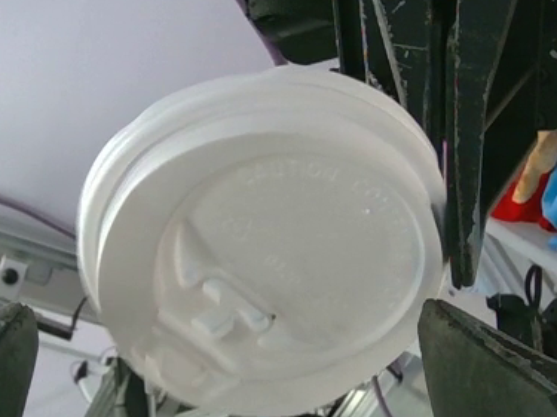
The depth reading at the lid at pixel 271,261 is 13.7 centimeters.
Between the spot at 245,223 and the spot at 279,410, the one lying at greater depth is the spot at 279,410.
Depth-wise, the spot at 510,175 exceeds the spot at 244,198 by 5.6 centimeters.
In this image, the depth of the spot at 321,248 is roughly 13.7 centimeters.
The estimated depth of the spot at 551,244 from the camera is 61.7 centimeters.
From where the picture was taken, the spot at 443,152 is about 15.4 centimeters away.
